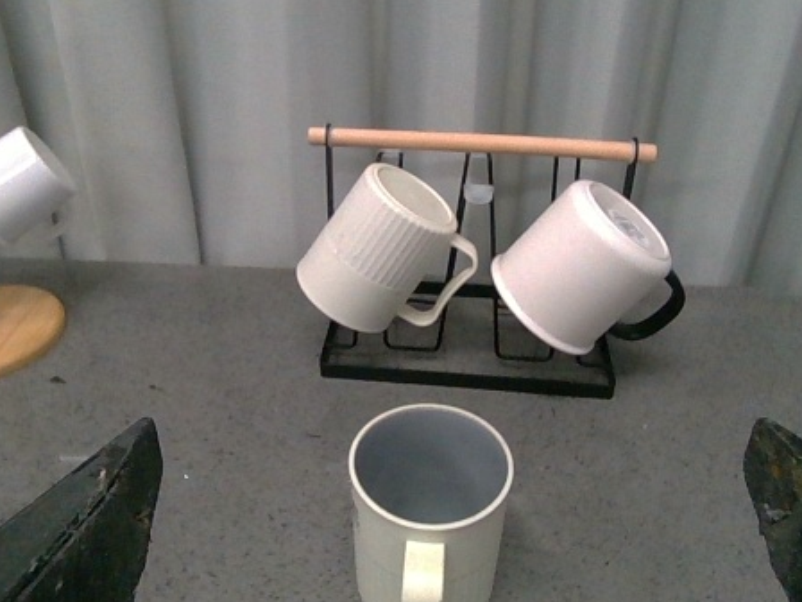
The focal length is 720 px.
From the hand camera, give the cup's vertical offset from the gripper centerline. Report lengths in centimetres. 18.7 cm down
